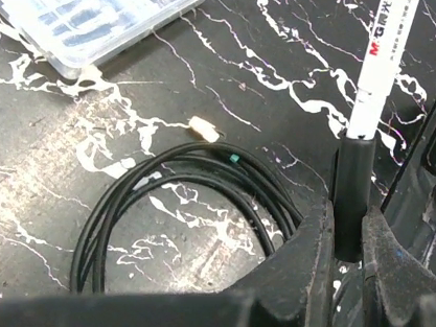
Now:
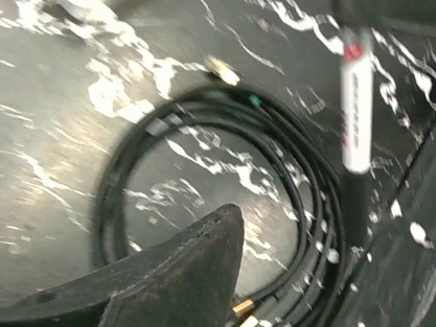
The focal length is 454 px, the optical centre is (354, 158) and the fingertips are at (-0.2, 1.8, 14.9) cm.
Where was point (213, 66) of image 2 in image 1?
[194, 124]
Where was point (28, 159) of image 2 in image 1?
[9, 214]
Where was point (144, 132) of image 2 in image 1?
[127, 187]
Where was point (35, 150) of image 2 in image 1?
[16, 206]
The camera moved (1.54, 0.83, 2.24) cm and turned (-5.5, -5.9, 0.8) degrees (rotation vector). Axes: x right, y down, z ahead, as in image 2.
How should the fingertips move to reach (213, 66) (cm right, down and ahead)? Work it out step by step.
Same point in image 1: (194, 124)
Lens distortion: small
With the camera's turn undone = (194, 124) rotated by (5.5, 5.9, -0.8) degrees = (243, 83)
Disparity in x = 243 - 213 = 30 px
Pixels from centre = 243 - 354 = -111 px
Depth = (focal length · move right - pixels from centre · move ahead) / disparity = (454 · 1.54 - (-111) · 2.24) / 30 = (699.16 - (-248.64)) / 30 = 947.8 / 30 = 31.6 cm
Right of the camera = (x - centre x) · depth / focal length = (213 - 354) · 31.6 / 454 = -9.8 cm
Down from the camera = (y - centre y) · depth / focal length = (66 - 158) · 31.6 / 454 = -6.4 cm
From the fingertips = (right, down, depth) - fingertips = (-9.8, -6.4, 31.6) - (-0.2, 1.8, 14.9) = (-9.6, -8.2, 16.7) cm
Between the fingers? no
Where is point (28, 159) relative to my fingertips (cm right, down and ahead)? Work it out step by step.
Same point in image 1: (9, 214)
Lens distortion: small
With the camera's turn undone = (9, 214) rotated by (5.5, 5.9, -0.8) degrees = (80, 172)
Disparity in x = 80 - 28 = 52 px
Pixels from centre = 80 - 354 = -274 px
Depth = (focal length · move right - pixels from centre · move ahead) / disparity = (454 · 1.54 - (-274) · 2.24) / 52 = (699.16 - (-613.76)) / 52 = 1312.92 / 52 = 25.2 cm
Right of the camera ≈ -18.4 cm
Down from the camera ≈ 0.1 cm
From the fingertips = (right, down, depth) - fingertips = (-18.4, 0.1, 25.2) - (-0.2, 1.8, 14.9) = (-18.2, -1.7, 10.3) cm
Between the fingers? no
